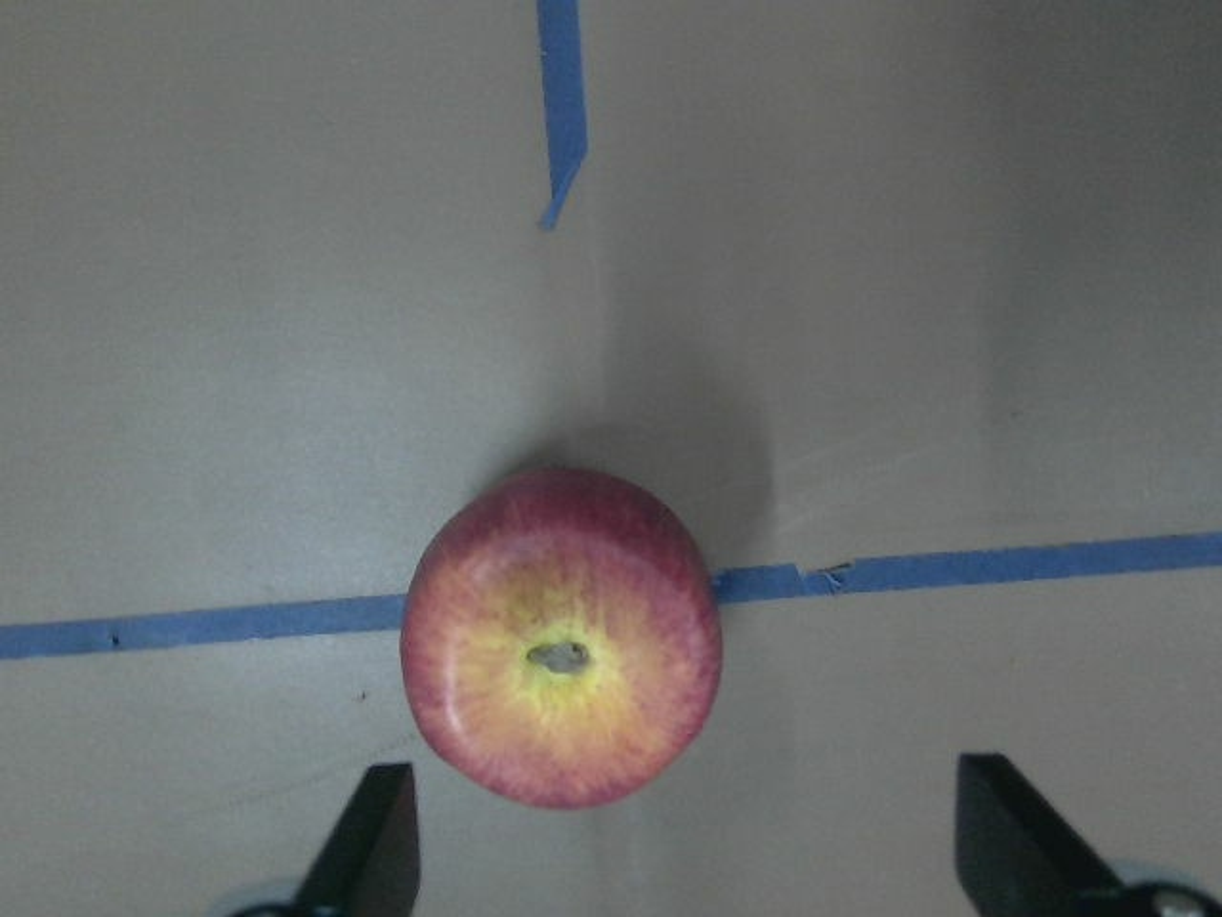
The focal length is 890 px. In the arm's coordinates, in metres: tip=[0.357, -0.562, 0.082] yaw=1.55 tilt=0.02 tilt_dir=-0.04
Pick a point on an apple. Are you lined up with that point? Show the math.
Apple: pixel (564, 639)
Where the gripper would land: (672, 720)
Error right in the picture: about -0.021 m
Error up in the picture: about 0.018 m
Picture right, in the arm's axes = (cos(yaw), sin(yaw)) = (cos(1.55), sin(1.55)) = (0.021, 1.000)
Picture up, in the arm's axes = (-sin(yaw), cos(yaw)) = (-1.000, 0.021)
Move = error right * picture right + error up * picture up = -0.021 * (0.021, 1.000) + 0.018 * (-1.000, 0.021) = (-0.018, -0.021) m
New position = tip + move = (0.357, -0.562) + (-0.018, -0.021) = (0.339, -0.583) m
Distance to move = sqrt((-0.018)^2 + (-0.021)^2) = 0.028 m
Lined up (within 0.02 m)? 0.028 >= 0.02, so no
